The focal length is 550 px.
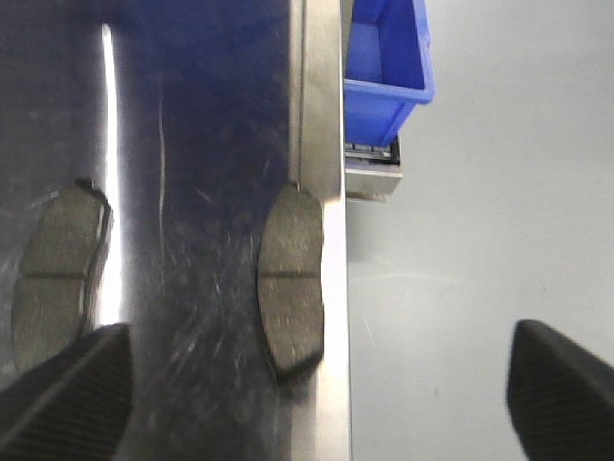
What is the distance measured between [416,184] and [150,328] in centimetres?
100.0

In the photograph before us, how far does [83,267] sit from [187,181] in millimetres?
75

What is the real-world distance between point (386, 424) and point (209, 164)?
81.5 centimetres

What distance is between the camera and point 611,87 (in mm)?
1372

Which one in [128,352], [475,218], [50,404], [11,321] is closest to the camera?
[50,404]

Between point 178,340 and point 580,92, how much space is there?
1.374 m

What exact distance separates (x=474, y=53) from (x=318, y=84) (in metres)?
1.197

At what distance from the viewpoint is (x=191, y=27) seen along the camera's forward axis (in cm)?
37.3

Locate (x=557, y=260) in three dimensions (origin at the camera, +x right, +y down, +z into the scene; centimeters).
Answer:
(53.8, 6.4, 117.1)

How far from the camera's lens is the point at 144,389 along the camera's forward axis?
27.2cm

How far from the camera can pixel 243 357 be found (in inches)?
11.06

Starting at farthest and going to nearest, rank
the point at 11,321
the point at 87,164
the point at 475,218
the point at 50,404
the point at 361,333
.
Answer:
1. the point at 475,218
2. the point at 361,333
3. the point at 87,164
4. the point at 11,321
5. the point at 50,404

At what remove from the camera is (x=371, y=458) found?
98.1 centimetres

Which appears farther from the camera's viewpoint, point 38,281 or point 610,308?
point 610,308

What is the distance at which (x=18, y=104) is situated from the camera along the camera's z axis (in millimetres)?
340

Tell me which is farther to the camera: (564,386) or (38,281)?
(38,281)

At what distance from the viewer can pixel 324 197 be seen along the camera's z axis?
0.321 meters

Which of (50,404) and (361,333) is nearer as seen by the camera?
(50,404)

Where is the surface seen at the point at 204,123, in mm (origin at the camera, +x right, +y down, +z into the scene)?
(-63, -66, 340)

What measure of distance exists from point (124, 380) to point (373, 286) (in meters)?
1.021

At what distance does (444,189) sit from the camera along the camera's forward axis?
121.8 cm

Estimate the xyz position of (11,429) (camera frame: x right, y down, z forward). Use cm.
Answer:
(-3.9, 2.7, 7.5)

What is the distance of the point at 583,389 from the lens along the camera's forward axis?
0.088 meters
